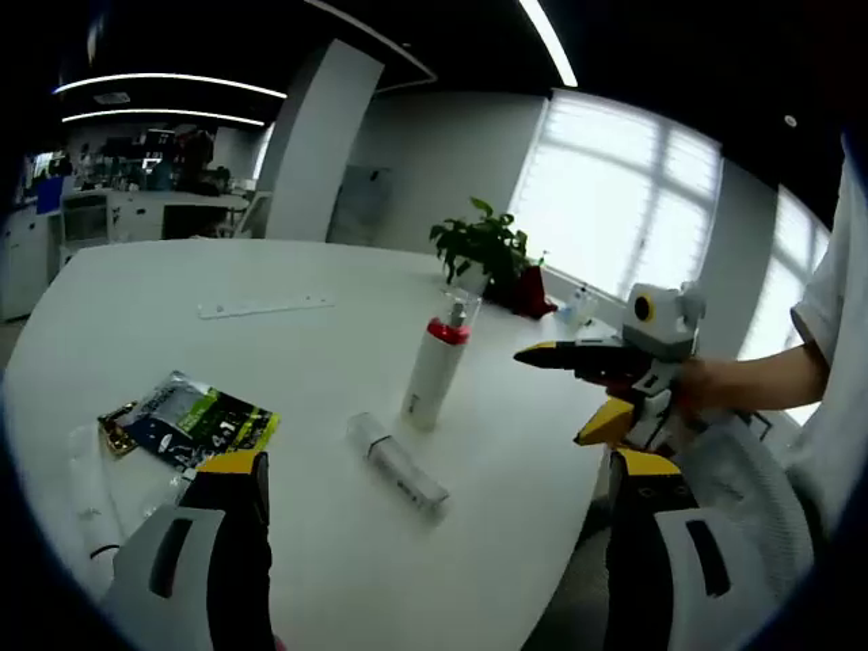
Q: Can you tell whether the bottle near (448, 335) is broader than 7.9cm?
A: nope
